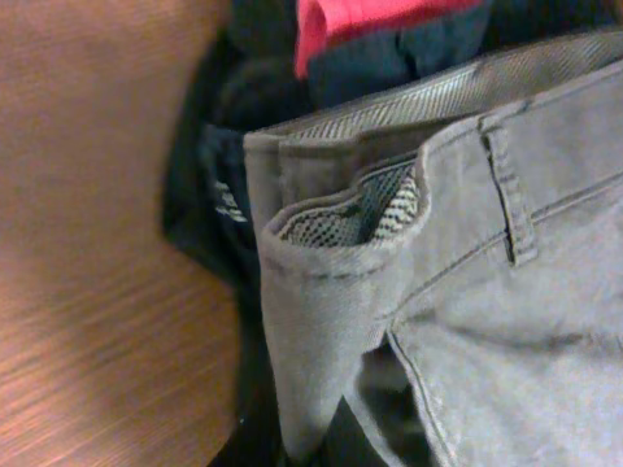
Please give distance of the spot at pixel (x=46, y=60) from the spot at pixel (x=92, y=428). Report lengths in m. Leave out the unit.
0.151
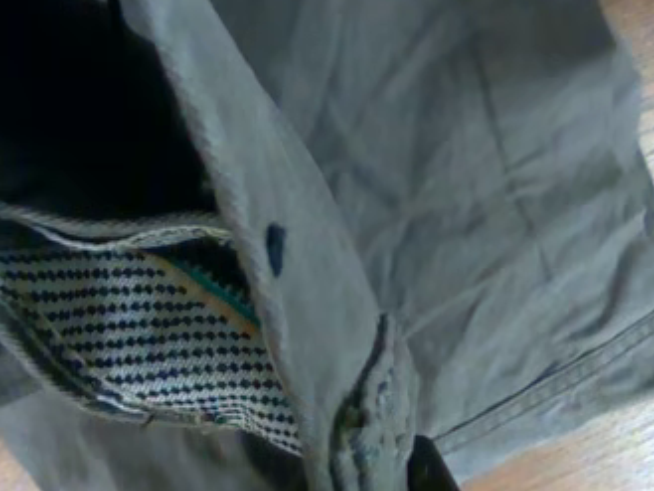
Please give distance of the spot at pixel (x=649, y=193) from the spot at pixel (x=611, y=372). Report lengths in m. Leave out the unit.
0.085
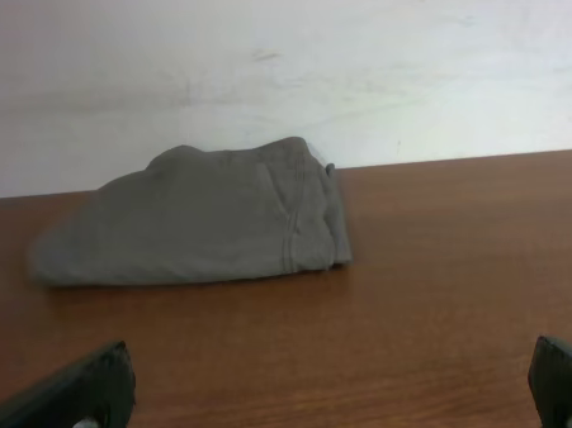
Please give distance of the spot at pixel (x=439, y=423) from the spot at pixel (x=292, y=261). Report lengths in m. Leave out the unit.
0.190
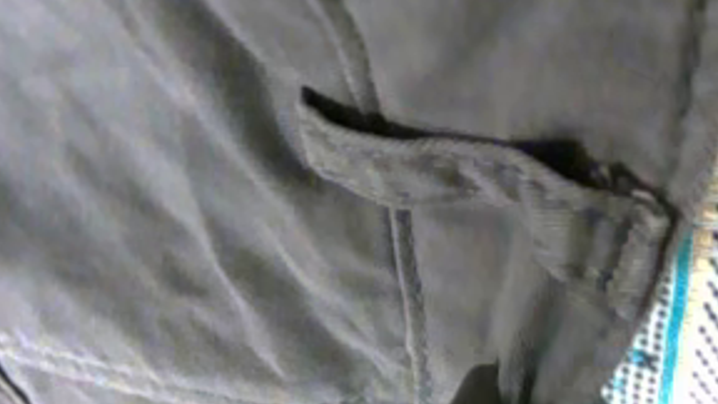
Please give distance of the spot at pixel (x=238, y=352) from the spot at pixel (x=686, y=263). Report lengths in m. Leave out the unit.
0.067
